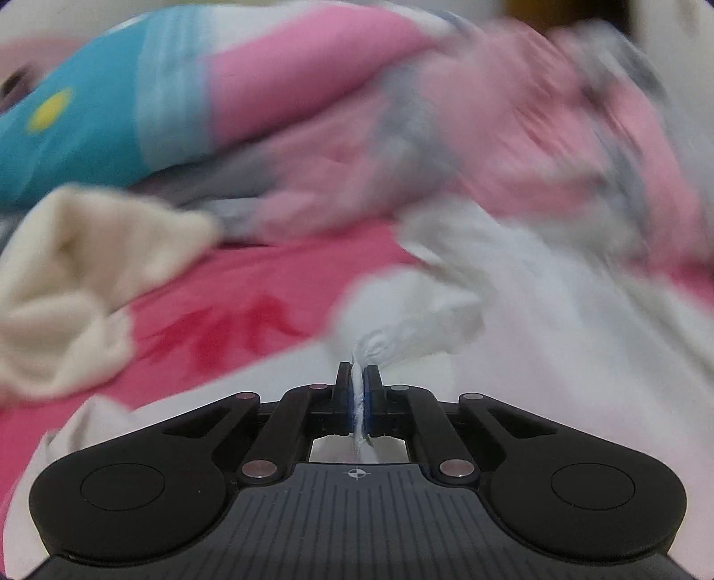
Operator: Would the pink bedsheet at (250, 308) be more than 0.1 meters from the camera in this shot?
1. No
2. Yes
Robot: 2.
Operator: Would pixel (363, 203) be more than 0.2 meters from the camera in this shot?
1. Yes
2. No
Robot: 1.
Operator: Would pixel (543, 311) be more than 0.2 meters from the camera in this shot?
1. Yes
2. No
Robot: 1.
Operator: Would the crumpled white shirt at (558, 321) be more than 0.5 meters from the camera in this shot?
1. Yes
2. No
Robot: 2.
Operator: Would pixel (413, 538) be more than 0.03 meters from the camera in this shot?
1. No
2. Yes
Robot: 2.
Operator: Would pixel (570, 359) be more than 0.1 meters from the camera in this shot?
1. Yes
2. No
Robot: 1.
